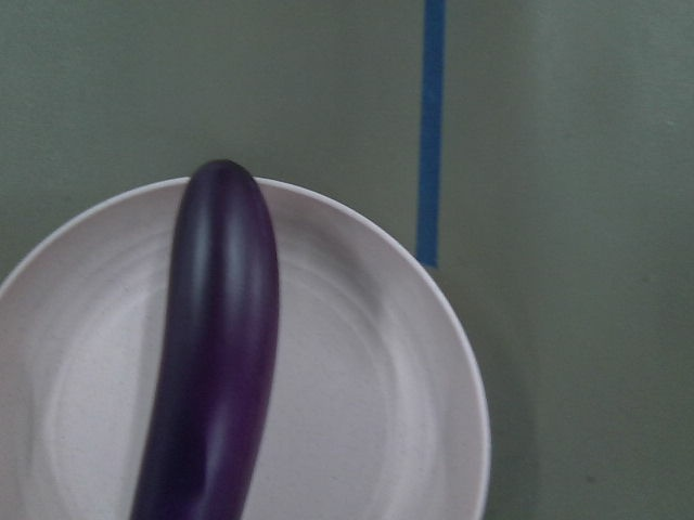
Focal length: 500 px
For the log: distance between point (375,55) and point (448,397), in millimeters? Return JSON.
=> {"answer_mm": 159}
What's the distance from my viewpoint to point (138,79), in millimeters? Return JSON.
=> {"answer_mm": 247}
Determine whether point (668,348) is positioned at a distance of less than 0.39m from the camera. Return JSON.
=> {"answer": true}
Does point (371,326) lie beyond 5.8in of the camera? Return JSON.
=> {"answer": true}
